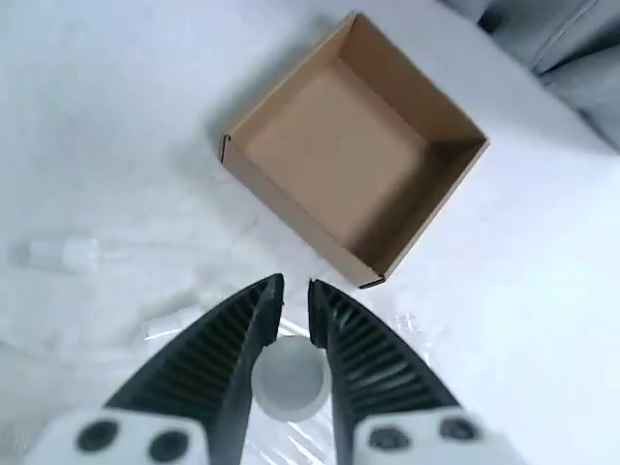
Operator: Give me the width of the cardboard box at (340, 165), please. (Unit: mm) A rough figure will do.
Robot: ~151 mm
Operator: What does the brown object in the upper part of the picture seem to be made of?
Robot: Thin brown cardboard
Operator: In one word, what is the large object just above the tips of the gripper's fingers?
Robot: Box
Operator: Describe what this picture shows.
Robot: A gripper with black ridged fingers is over a white surface with an open, empty cardboard box, a few clear objects with white ends, and some grey fabric in the top right corner.
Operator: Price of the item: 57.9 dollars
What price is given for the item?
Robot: The price given is 57.9 dollars.
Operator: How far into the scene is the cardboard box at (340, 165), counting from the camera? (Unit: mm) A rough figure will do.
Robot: ~374 mm
